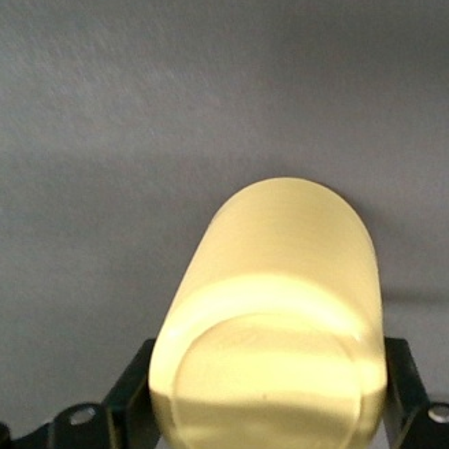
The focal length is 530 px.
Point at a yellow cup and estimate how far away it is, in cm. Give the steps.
Position in the image: (270, 370)
Edges: (175, 297), (385, 385)
Apparent span = sqrt((385 - 175)**2 + (385 - 297)**2) = 228 px
True span ~ 5.7 cm
Depth = focal length * true span / apparent span = 530 * 5.7 / 228 = 13.2 cm
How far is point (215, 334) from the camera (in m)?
0.12
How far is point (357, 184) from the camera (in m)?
0.21
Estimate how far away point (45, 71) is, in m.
0.21
